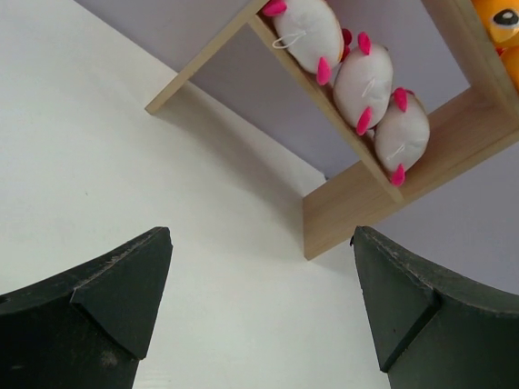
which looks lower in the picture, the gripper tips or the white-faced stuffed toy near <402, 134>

the gripper tips

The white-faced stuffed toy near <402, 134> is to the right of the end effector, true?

yes

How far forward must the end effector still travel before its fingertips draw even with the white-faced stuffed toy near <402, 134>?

12.6 in

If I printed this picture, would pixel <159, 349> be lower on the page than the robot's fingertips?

yes

